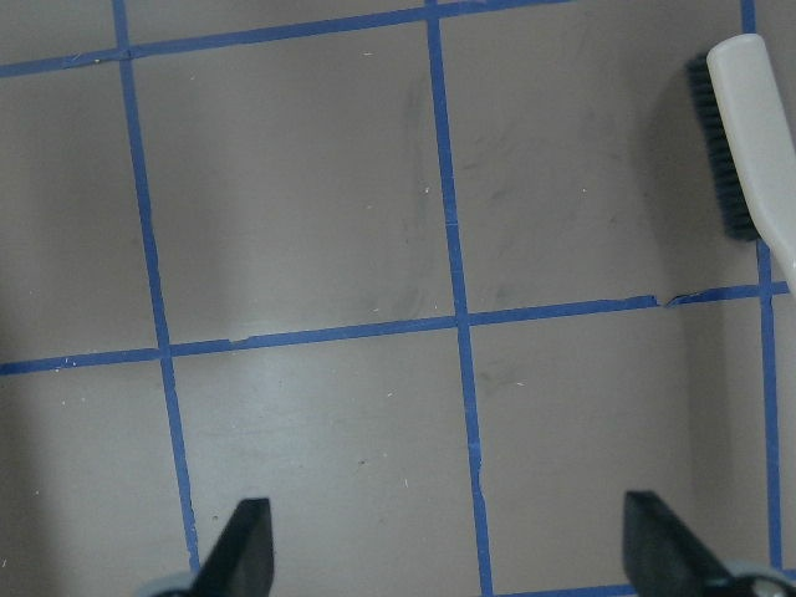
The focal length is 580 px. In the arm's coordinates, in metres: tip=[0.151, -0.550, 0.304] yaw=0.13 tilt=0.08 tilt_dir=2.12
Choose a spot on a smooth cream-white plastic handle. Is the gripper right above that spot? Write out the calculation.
Smooth cream-white plastic handle: at (741, 75)
Going straight down, the gripper lands at: (431, 360)
Error right in the image ≈ 0.214 m
Error up in the image ≈ 0.199 m
Image right, in the arm's axes = (cos(yaw), sin(yaw)) = (cos(0.13), sin(0.13)) = (0.992, 0.130)
Image up, in the arm's axes = (-sin(yaw), cos(yaw)) = (-0.130, 0.992)
Move = error right · image right + error up · image up = 0.214 · (0.992, 0.130) + 0.199 · (-0.130, 0.992) = (0.186, 0.225) m
Goal = tip + move = (0.151, -0.550) + (0.186, 0.225) = (0.337, -0.325) m
Length of the move = √(0.186² + 0.225²) = 0.292 m
Lined up (within 0.02 m)? 0.292 ≥ 0.02, so no
